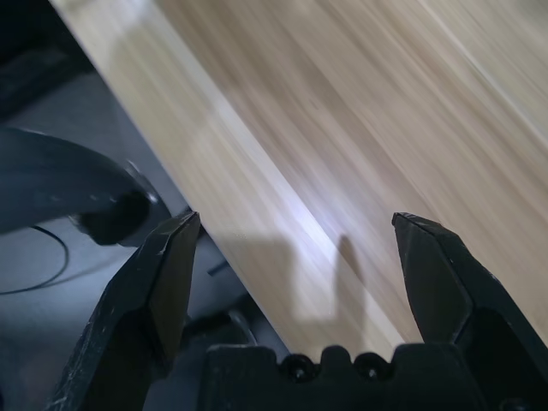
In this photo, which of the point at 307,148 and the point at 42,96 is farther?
the point at 42,96

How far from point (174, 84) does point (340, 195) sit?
0.116 m

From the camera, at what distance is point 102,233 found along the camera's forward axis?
0.463m

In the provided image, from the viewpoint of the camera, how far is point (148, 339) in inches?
3.23

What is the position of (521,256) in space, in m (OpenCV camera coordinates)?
(0.131, 0.028, 0.174)

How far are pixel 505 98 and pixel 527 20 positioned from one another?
0.054 metres

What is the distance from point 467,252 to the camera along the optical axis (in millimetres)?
95

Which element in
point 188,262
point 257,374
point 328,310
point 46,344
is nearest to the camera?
point 257,374

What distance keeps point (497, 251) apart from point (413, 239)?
9.4 centimetres

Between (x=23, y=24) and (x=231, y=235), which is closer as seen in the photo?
(x=231, y=235)

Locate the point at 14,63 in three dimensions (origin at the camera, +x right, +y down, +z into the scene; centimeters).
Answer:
(-64.1, -35.0, 83.6)

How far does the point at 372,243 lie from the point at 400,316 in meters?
0.039

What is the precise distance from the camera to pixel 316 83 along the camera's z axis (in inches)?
7.70

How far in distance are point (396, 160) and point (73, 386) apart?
17.3cm

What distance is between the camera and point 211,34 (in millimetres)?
204

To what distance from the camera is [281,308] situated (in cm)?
17.2

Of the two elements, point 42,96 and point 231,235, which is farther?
point 42,96

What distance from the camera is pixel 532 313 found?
16.9cm

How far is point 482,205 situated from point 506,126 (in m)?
0.049

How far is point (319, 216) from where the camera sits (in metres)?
0.181

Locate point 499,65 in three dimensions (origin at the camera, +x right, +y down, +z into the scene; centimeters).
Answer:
(13.4, -8.0, 19.5)

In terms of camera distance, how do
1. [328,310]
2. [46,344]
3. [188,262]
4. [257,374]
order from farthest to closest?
[46,344], [328,310], [188,262], [257,374]

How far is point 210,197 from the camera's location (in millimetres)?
183
